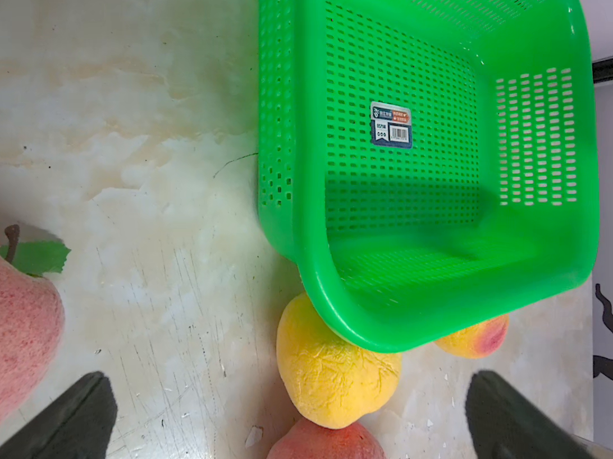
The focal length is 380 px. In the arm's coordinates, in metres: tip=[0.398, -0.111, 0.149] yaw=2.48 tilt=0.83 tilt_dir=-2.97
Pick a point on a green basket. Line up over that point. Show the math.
Green basket: pixel (421, 15)
Spot straight below the gripper: (136, 307)
Error right in the image: about 0.238 m
Error up in the image: about 0.221 m
Image right, in the arm's axes = (cos(yaw), sin(yaw)) = (cos(2.48), sin(2.48)) = (-0.789, 0.614)
Image up, in the arm's axes = (-sin(yaw), cos(yaw)) = (-0.614, -0.789)
Move = error right * image right + error up * image up = 0.238 * (-0.789, 0.614) + 0.221 * (-0.614, -0.789) = (-0.323, -0.028) m
Goal = tip + move = (0.398, -0.111) + (-0.323, -0.028) = (0.075, -0.139) m
Distance to move = sqrt((-0.323)^2 + (-0.028)^2) = 0.324 m
Lined up already (within 0.02 m)? 0.324 >= 0.02, so no
